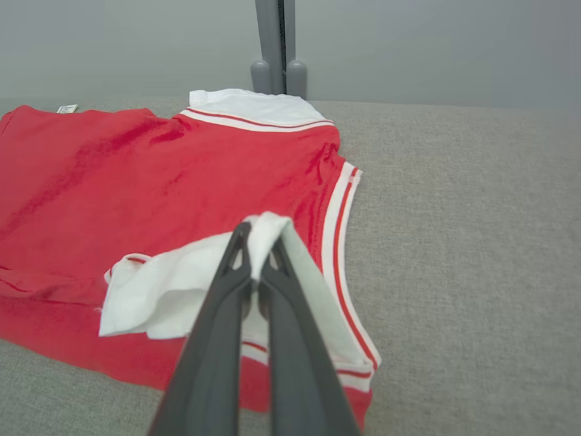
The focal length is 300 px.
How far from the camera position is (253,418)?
0.545ft

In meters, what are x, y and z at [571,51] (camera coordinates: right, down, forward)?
(0.432, -0.256, 0.472)

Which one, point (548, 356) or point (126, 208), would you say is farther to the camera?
point (126, 208)

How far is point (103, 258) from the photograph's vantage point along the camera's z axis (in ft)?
0.69

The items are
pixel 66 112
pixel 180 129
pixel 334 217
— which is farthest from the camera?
pixel 66 112

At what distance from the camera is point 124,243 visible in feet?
0.71

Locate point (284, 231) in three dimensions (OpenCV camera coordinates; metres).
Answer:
(-0.002, 0.004, 0.091)

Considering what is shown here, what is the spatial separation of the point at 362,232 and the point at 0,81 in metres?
1.01

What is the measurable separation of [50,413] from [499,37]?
69.4cm

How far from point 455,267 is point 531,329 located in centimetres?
5.4

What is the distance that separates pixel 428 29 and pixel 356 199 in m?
0.40

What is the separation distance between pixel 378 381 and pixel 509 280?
0.11 m

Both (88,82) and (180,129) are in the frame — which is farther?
(88,82)

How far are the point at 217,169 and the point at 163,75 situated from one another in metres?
0.49

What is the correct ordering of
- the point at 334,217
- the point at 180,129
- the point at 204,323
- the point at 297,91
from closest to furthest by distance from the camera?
the point at 204,323, the point at 334,217, the point at 180,129, the point at 297,91

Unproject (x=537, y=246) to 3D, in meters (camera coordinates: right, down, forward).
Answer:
(0.173, 0.020, 0.222)

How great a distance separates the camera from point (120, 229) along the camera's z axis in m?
0.22

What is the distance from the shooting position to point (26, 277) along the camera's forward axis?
203mm

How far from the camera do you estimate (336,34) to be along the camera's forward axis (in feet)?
1.65

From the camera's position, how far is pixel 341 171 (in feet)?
0.82

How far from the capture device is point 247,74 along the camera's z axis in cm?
58.6

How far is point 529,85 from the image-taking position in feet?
1.74

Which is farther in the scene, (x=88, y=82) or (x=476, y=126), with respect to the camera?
(x=88, y=82)
